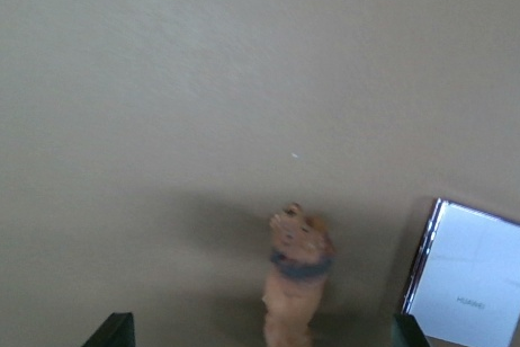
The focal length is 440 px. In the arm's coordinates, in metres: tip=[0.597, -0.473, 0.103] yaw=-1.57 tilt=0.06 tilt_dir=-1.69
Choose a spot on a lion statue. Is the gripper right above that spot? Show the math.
Lion statue: at (295, 294)
Spot straight below the gripper: (264, 241)
Error right in the image ~ 0.017 m
Error up in the image ~ -0.023 m
Image right, in the arm's axes = (cos(yaw), sin(yaw)) = (cos(-1.57), sin(-1.57)) = (0.001, -1.000)
Image up, in the arm's axes = (-sin(yaw), cos(yaw)) = (1.000, 0.001)
Move = error right * image right + error up * image up = 0.017 * (0.001, -1.000) + (-0.023) * (1.000, 0.001) = (-0.023, -0.017) m
Goal = tip + move = (0.597, -0.473) + (-0.023, -0.017) = (0.574, -0.490) m
Distance to move = sqrt((-0.023)**2 + (-0.017)**2) = 0.029 m
Lined up (within 0.02 m)? 0.029 >= 0.02, so no
